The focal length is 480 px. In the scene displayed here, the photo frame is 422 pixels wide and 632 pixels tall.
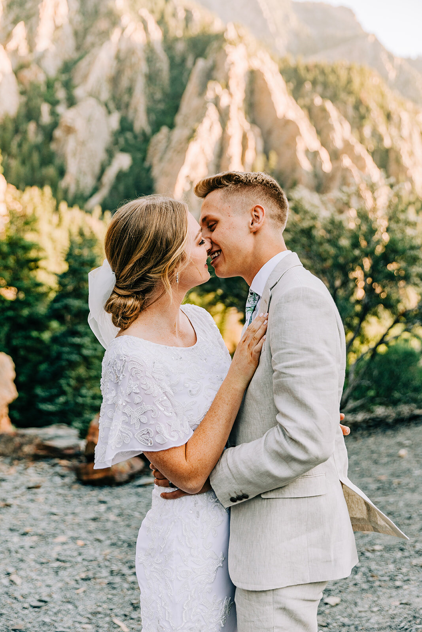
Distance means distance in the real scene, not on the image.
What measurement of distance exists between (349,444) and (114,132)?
71.3m

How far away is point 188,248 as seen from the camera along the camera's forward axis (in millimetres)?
2092

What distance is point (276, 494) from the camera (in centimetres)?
173

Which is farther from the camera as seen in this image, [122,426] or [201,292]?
[201,292]

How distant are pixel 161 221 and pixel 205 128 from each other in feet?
198

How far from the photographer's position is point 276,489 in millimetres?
1737

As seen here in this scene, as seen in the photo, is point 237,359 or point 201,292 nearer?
point 237,359

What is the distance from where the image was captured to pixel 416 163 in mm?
66500

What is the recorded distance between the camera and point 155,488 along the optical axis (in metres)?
2.18

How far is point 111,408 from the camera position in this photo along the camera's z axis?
1.88m

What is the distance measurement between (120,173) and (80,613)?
218 ft

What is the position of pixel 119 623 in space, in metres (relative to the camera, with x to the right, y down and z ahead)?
(-0.79, 2.65, 4.09)

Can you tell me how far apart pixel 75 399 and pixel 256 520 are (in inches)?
573

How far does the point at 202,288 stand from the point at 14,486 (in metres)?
8.35

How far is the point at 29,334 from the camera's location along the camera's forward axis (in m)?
18.2

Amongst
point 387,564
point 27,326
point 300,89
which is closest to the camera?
point 387,564

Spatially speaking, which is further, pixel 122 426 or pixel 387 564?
pixel 387 564

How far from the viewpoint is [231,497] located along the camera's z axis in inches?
69.8

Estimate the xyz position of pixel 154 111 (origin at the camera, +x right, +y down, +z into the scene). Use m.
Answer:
(-9.10, -32.65, 76.00)

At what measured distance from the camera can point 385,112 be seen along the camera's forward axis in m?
71.9

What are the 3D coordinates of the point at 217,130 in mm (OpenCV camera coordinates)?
(778, -22833, 58469)

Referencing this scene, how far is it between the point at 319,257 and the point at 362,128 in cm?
6138

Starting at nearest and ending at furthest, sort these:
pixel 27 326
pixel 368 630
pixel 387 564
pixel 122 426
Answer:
pixel 122 426 → pixel 368 630 → pixel 387 564 → pixel 27 326
